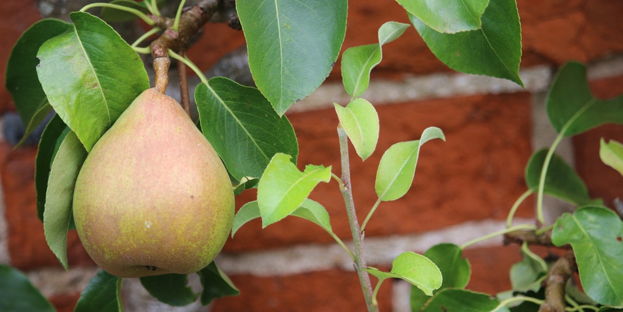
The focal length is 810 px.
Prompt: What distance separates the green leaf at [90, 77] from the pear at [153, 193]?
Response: roughly 3 inches

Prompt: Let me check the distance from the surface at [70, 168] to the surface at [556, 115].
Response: roughly 13 inches

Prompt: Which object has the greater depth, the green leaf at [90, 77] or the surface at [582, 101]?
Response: the surface at [582, 101]

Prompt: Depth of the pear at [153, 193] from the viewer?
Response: roughly 14 inches

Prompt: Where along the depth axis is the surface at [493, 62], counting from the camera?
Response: roughly 17 inches

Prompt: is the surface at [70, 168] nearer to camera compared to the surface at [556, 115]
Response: yes

